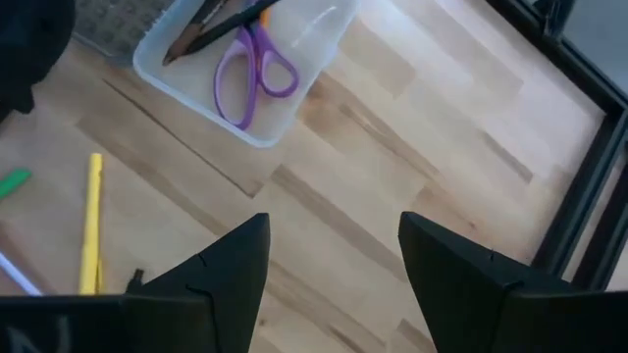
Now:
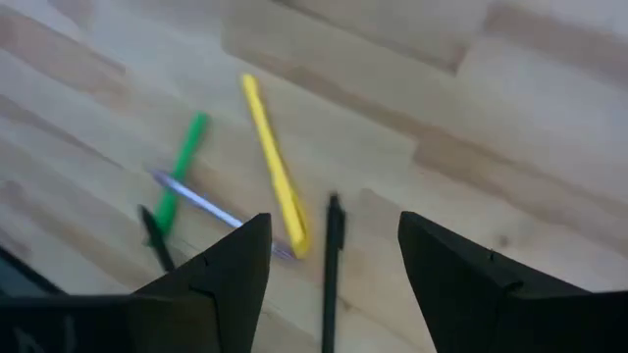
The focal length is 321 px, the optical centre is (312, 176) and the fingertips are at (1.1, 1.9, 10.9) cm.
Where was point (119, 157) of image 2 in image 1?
out of view
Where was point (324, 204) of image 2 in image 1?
[128, 277]
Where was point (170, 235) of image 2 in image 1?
out of view
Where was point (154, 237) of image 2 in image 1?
out of view
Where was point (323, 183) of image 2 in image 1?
[133, 258]
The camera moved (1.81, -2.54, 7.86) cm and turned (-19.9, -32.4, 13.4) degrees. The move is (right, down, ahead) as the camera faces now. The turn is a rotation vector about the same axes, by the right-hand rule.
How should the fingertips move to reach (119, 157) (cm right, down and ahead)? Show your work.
In image 1: out of view, so can't triangulate
Depth by eye: about 29.5 cm
Right of the camera: about -17.9 cm
Down from the camera: about -1.8 cm
Offset = (right, down, depth) - fingertips = (-17.9, -1.8, 29.5) - (1.1, 1.9, 10.9) = (-19.0, -3.7, 18.6) cm
Would the fingertips close on that exact spot? no
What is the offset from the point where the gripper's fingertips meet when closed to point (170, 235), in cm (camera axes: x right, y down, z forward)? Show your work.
In image 1: out of view, so can't triangulate
Depth by eye: about 29.4 cm
Right of the camera = (x - centre x) * depth / focal length = (170 - 312) * 29.4 / 321 = -13.0 cm
Down from the camera = (y - centre y) * depth / focal length = (235 - 176) * 29.4 / 321 = 5.4 cm
Offset = (right, down, depth) - fingertips = (-13.0, 5.4, 29.4) - (1.1, 1.9, 10.9) = (-14.1, 3.5, 18.5) cm
Would the fingertips close on that exact spot? no
